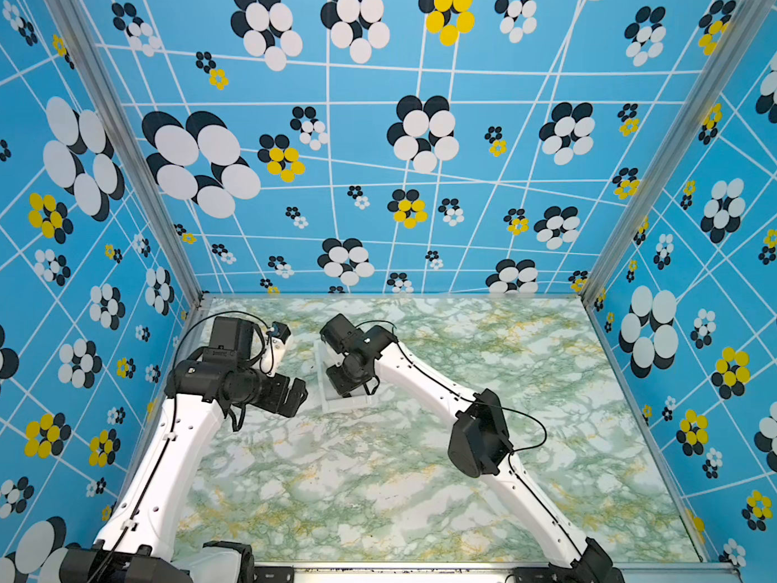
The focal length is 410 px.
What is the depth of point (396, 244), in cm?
113.3
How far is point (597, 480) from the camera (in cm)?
87.6
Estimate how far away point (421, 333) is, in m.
1.140
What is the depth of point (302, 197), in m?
1.019
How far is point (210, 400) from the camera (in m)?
0.505
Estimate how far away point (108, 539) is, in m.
0.398
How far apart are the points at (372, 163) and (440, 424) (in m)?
0.633
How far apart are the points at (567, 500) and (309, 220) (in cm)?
88.6
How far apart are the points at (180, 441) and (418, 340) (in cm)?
75.4
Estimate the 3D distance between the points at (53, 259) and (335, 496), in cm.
69.2
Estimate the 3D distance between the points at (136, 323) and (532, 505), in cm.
91.8
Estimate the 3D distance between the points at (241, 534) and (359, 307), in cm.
65.5
